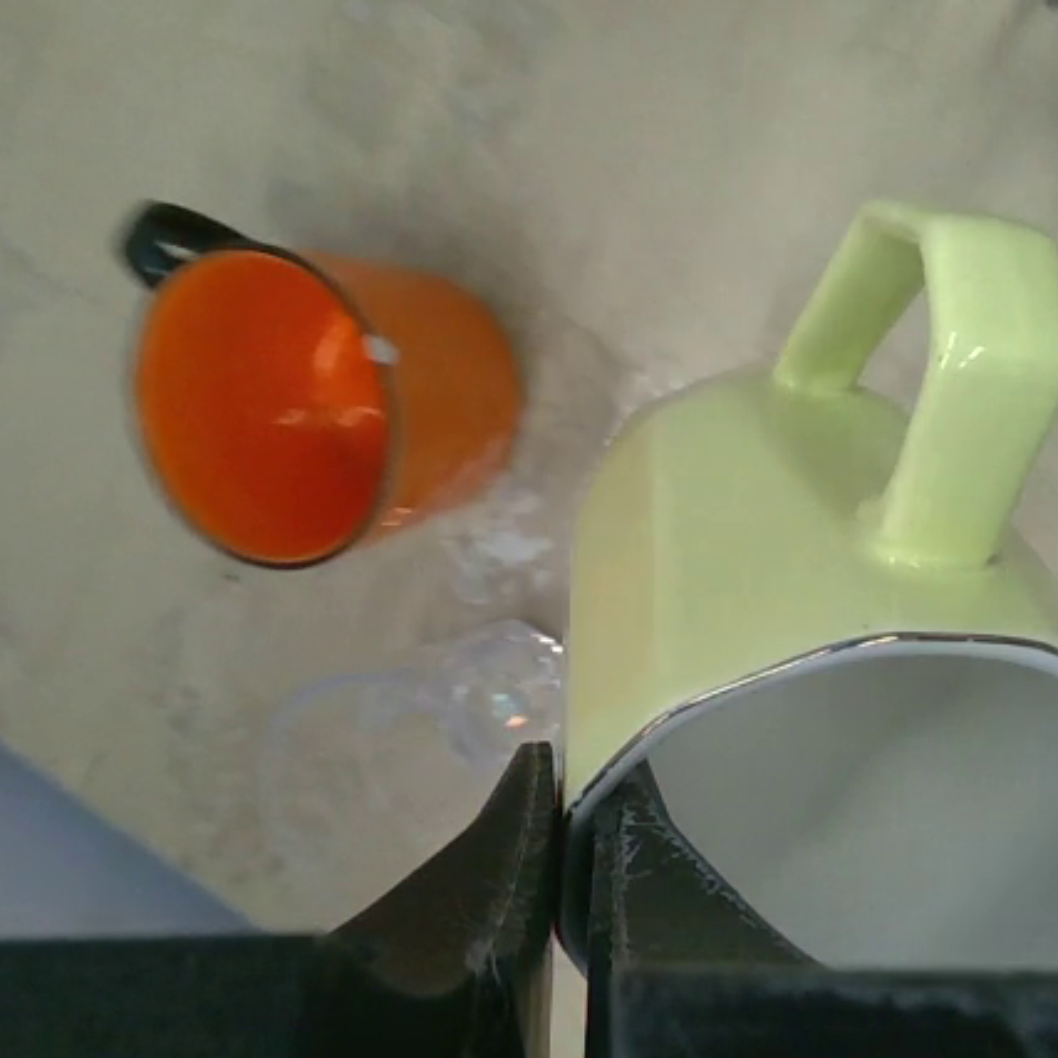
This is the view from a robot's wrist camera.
How far would I have to move to get from the pale yellow-green mug at pixel [885, 724] to the orange mug at pixel [328, 397] in a straight line?

Around 25.1 centimeters.

Farther one, the pale yellow-green mug at pixel [885, 724] or the orange mug at pixel [328, 397]?

The orange mug.

To grasp the orange mug at pixel [328, 397], what opening width is needed?

Around 11.2 centimeters.

